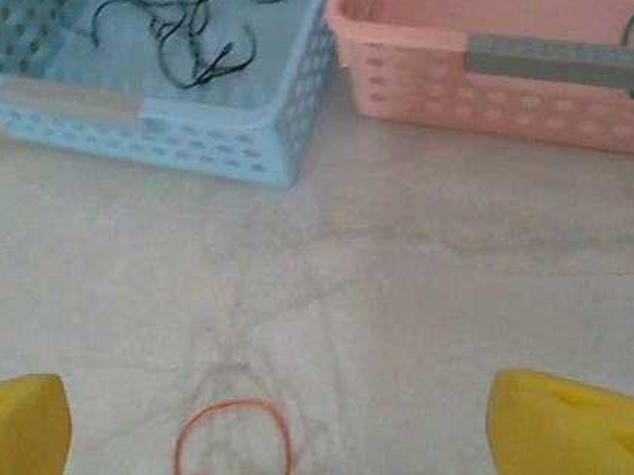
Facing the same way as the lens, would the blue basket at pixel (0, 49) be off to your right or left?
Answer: left
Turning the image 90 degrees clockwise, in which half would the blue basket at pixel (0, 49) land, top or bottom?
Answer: top
